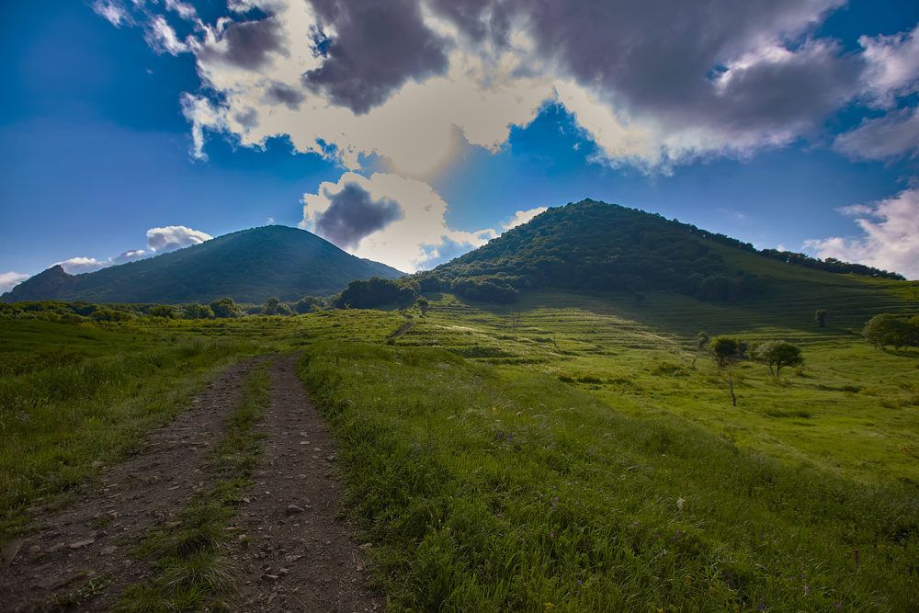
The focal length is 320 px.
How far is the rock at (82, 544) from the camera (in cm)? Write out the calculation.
Edges: (68, 547), (94, 540)
True size ~ 37.8 cm
Size in the image = sqrt((94 - 68)**2 + (547 - 540)**2) = 27 px
Distance from the camera = focal length * true size / size in the image = 320 * 37.8 / 27 = 448.0 cm
